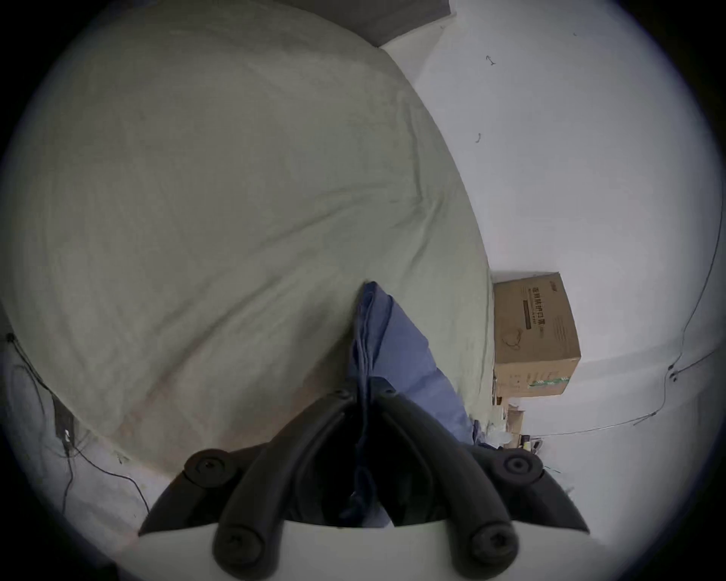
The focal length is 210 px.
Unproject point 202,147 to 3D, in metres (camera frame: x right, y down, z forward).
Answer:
(-0.087, -0.078, 0.077)

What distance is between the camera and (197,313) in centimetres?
7.5

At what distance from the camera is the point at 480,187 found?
35.40 inches

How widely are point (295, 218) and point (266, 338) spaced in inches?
2.94

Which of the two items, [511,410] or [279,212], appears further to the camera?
[511,410]

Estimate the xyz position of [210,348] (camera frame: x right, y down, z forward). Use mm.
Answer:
(-68, 25, 78)

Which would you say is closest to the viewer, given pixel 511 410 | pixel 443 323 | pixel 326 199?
pixel 326 199

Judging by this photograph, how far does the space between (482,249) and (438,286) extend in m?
0.852

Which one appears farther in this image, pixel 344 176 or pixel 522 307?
pixel 522 307

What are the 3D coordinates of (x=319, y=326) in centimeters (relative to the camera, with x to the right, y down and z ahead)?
(-2.7, 2.1, 12.9)

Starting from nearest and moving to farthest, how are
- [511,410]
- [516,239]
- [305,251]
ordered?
[305,251] → [516,239] → [511,410]

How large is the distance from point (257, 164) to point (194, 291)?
83 millimetres

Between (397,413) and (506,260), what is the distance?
1.391 metres

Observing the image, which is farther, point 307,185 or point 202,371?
point 307,185

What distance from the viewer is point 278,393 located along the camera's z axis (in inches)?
3.91

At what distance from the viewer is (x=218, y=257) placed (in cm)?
8.6

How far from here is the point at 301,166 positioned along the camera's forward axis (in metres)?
0.134

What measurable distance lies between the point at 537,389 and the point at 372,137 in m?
1.513

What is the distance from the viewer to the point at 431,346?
0.270m

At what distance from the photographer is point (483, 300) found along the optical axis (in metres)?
0.736

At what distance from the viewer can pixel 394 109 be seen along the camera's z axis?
32.9 centimetres

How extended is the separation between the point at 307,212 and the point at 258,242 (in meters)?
0.045

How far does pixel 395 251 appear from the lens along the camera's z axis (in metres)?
0.222
